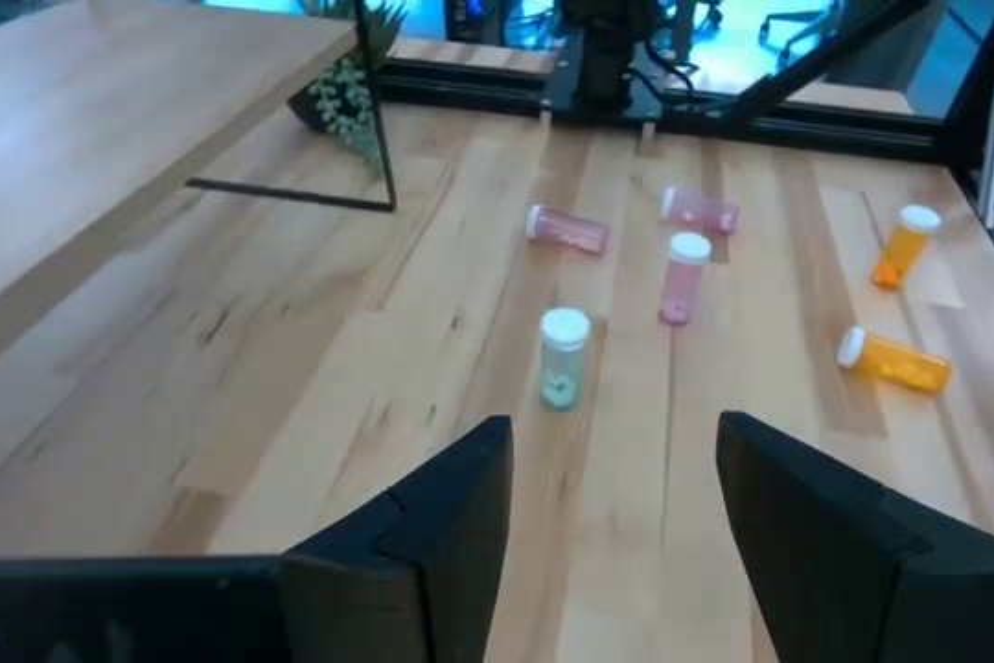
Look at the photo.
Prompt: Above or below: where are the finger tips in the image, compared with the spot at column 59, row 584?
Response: In the image, the finger tips are above the spot at column 59, row 584.

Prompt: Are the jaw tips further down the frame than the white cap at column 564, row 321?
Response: Yes.

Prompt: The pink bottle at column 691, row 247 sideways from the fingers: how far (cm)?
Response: It comes to 7.2 centimetres right.

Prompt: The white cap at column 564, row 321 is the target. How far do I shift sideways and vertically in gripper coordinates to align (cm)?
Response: Shift 0.9 centimetres left and 4.8 centimetres down.

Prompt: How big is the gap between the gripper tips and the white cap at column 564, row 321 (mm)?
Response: That's about 218 millimetres.

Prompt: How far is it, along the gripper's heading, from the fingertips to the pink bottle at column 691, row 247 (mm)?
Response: It's 279 millimetres.

